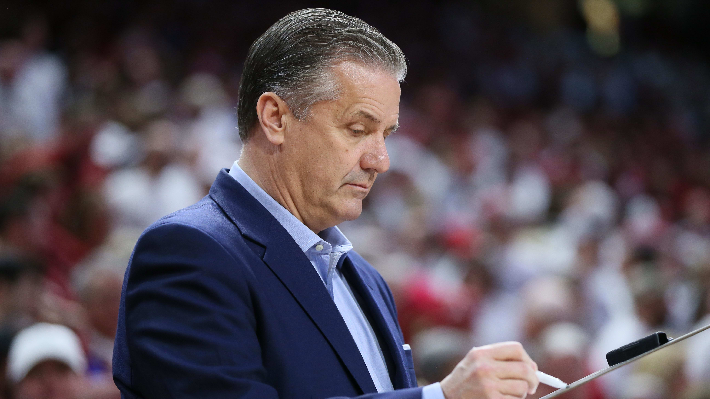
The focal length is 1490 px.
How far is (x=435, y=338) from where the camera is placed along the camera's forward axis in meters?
5.71

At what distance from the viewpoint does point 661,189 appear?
12852mm

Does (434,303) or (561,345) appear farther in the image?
(434,303)

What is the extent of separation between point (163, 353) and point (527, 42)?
17498mm

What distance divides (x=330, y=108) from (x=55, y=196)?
18.0 ft

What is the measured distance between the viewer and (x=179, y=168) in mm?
8625

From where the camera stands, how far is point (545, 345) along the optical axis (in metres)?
5.52

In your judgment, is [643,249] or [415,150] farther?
[415,150]

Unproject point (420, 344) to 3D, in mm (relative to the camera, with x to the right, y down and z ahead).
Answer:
(272, 600, 6168)

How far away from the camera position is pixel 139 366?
6.70 ft

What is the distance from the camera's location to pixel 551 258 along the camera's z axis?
9250 millimetres

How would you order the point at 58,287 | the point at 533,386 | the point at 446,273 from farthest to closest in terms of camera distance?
the point at 446,273 → the point at 58,287 → the point at 533,386

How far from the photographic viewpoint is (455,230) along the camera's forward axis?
9.58 meters

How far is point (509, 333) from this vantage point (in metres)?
7.34

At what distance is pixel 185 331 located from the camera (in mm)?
1953

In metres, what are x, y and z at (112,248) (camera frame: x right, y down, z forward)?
(-1.06, 0.21, 6.48)

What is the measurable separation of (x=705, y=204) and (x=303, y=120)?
30.6 feet

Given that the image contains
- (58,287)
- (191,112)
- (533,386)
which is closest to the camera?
(533,386)

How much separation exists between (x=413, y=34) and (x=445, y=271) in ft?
30.4

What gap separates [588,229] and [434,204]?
1.68m

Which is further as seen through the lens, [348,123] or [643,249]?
[643,249]

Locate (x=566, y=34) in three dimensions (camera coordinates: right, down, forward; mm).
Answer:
(2847, -2214, 20000)

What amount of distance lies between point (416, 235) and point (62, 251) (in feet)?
9.66
